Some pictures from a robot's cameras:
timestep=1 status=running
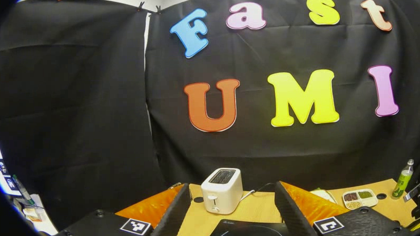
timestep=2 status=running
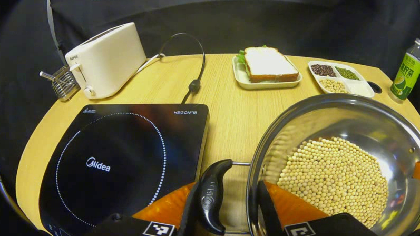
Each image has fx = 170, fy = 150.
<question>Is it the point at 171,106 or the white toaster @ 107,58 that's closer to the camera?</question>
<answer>point at 171,106</answer>
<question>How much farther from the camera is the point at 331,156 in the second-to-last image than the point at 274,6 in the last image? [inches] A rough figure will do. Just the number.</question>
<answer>9</answer>
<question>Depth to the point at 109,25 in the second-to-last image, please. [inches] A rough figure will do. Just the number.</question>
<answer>28</answer>
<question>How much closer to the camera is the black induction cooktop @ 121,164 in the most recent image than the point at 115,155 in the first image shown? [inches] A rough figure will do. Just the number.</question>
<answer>23</answer>
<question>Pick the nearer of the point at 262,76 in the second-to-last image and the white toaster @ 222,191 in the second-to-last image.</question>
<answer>white toaster @ 222,191 in the second-to-last image</answer>
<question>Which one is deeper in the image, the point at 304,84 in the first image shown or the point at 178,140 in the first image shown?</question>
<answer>point at 178,140 in the first image shown</answer>
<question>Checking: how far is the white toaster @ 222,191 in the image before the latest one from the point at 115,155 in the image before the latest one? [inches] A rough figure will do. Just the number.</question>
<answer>23</answer>
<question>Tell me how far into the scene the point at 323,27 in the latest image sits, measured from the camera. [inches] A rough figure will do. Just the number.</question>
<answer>15</answer>
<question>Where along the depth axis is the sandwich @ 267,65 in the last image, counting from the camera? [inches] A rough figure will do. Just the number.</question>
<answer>12</answer>
